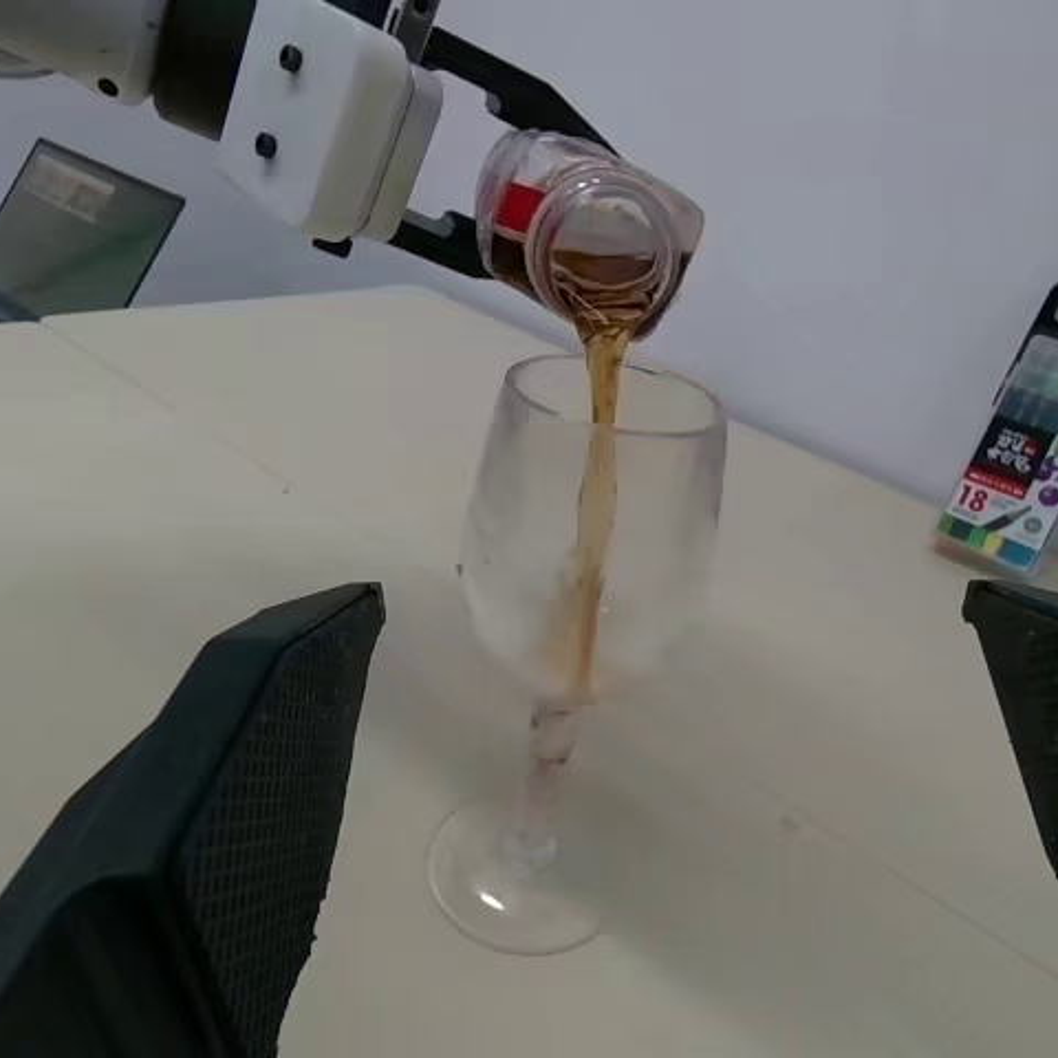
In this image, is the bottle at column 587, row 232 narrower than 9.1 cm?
yep
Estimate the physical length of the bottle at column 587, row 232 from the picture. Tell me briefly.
I'd guess 6.1 cm.
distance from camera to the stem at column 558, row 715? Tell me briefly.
That's 25.2 cm.
